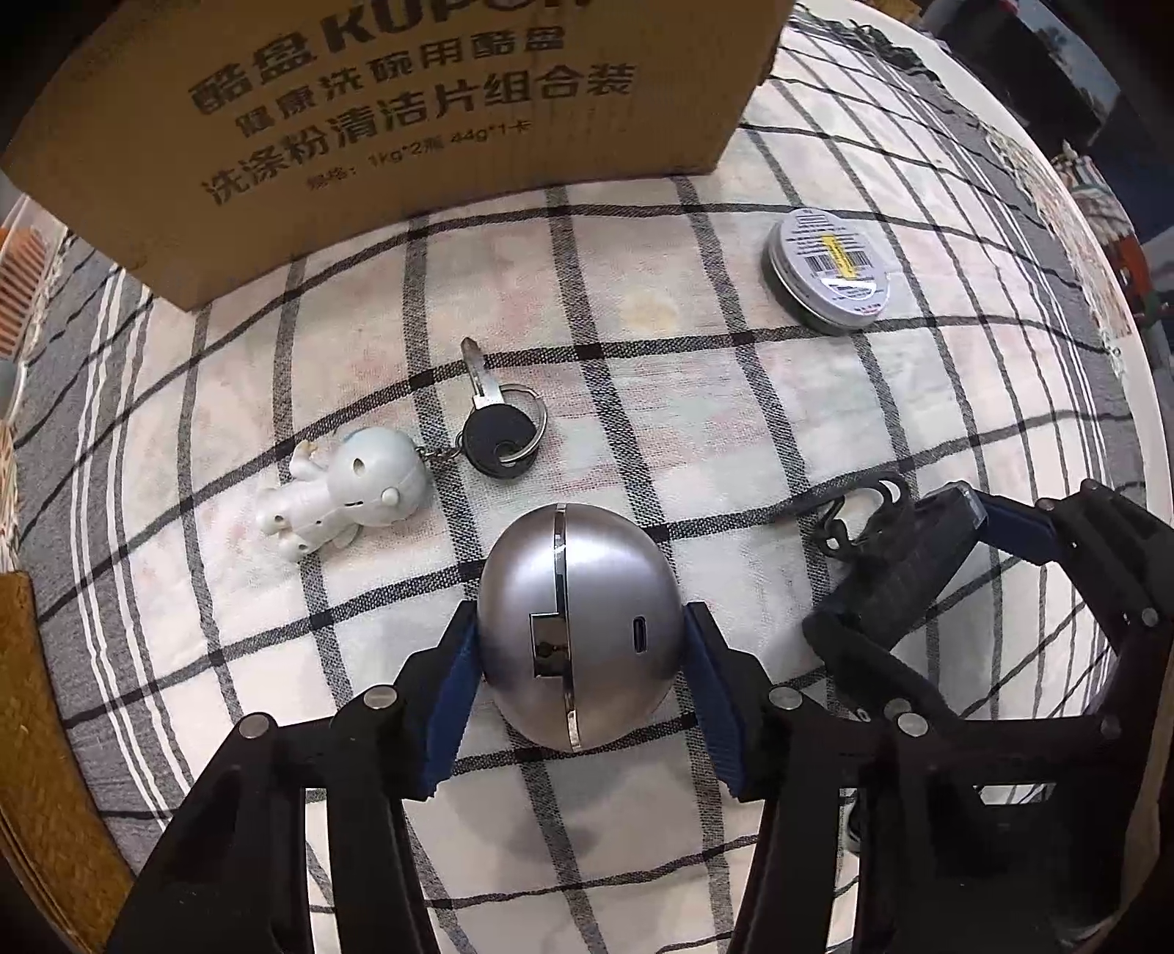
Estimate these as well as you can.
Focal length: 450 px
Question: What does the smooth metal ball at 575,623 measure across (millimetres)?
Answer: about 50 mm

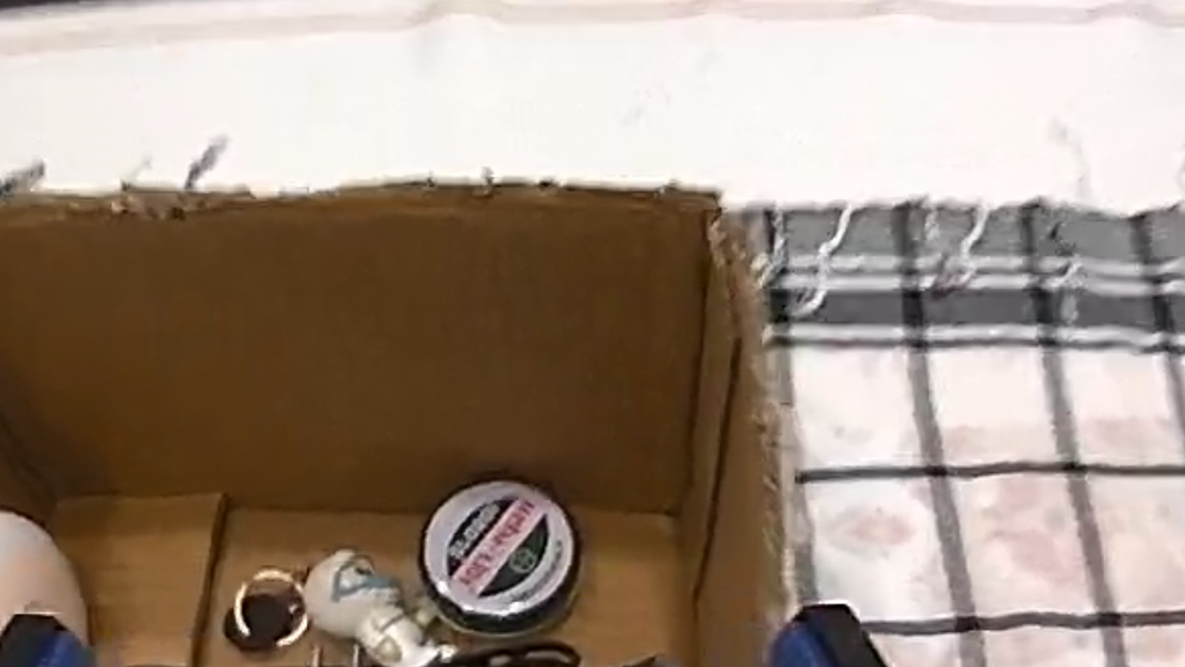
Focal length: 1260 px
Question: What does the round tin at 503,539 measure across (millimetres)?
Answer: about 48 mm

